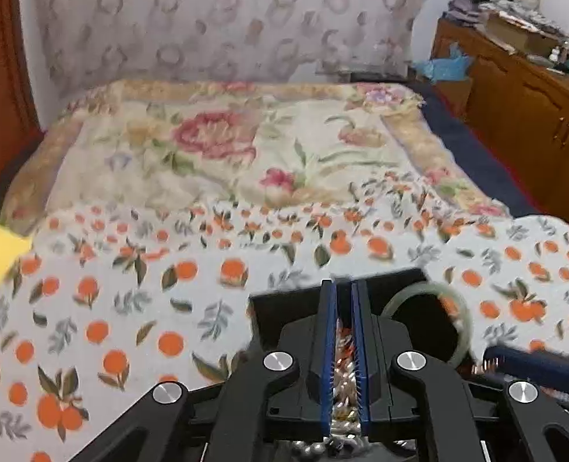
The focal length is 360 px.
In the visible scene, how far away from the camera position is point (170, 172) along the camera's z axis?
0.876 meters

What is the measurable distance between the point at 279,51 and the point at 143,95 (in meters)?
1.009

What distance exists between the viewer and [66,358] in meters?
0.238

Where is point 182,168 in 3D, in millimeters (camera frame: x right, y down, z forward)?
(-267, -156, 893)

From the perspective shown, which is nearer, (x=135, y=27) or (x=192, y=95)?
(x=192, y=95)

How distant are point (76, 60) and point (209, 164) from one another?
1464 mm

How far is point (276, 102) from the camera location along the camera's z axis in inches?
46.85

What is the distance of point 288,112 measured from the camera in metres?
1.151

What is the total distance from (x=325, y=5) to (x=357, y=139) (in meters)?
1.156

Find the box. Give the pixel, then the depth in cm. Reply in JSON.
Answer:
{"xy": [282, 310], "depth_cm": 23.8}

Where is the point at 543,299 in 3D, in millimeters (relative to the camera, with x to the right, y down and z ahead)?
(259, 77, 292)

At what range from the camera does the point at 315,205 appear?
789 millimetres

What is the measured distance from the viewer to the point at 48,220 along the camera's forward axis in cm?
50.0

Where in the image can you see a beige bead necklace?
(344, 383)

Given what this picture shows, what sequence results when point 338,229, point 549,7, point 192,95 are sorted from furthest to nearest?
1. point 549,7
2. point 192,95
3. point 338,229

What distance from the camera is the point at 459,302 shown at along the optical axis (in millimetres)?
216

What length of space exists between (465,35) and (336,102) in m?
1.103

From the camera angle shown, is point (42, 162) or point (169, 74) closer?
point (42, 162)

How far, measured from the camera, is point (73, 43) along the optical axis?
1.551 m

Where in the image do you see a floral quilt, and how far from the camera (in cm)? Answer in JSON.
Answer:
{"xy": [241, 150], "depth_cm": 97.0}
